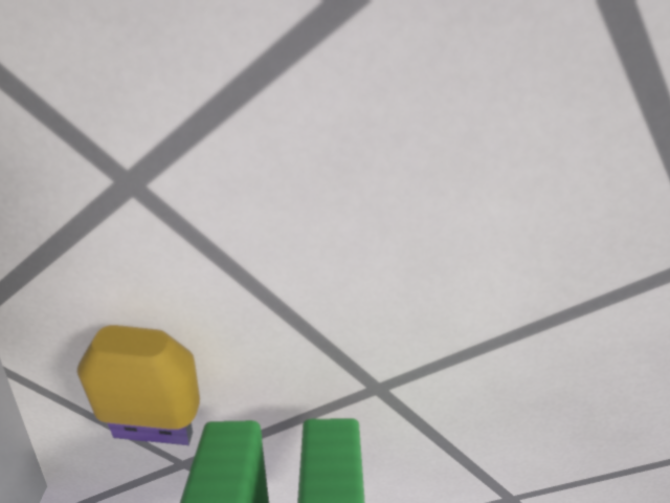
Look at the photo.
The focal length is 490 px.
1. Please report the distance between the lens and the plug at pixel column 141, row 384.
(a) 13.3 cm
(b) 7.4 cm
(c) 23.9 cm
b
2. Is pixel column 26, row 497 or is pixel column 37, row 22 the farther one from the camera?
(a) pixel column 37, row 22
(b) pixel column 26, row 497
b
3. Guess how far pixel column 270, row 107 is from the lens.
(a) 13.6 cm
(b) 3.3 cm
(c) 5.3 cm
(d) 8.5 cm
c
4. Nearer to camera: pixel column 491, row 99, or pixel column 639, row 489?
(a) pixel column 491, row 99
(b) pixel column 639, row 489
a
5. What is the depth value of pixel column 387, row 35?
(a) 4.7 cm
(b) 7.4 cm
a
6. camera to pixel column 667, row 465 distance pls
(a) 9.8 cm
(b) 21.3 cm
(c) 4.5 cm
(d) 46.2 cm
a
